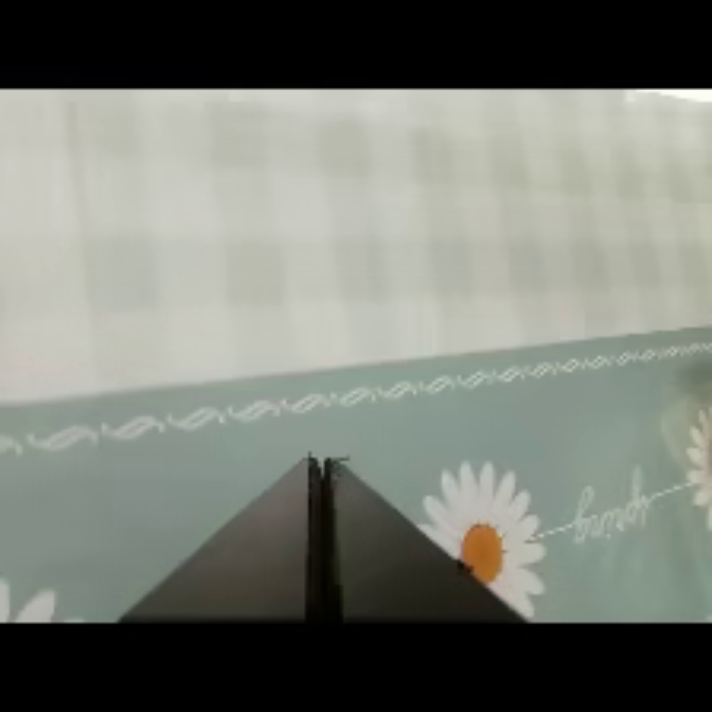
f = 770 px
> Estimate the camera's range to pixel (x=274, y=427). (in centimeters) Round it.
43 cm
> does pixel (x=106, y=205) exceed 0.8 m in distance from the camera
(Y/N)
N
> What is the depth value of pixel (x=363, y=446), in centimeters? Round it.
46 cm
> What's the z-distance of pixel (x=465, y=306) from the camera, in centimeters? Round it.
53 cm
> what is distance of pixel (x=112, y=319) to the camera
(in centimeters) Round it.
38 cm
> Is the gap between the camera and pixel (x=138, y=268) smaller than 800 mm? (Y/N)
Y
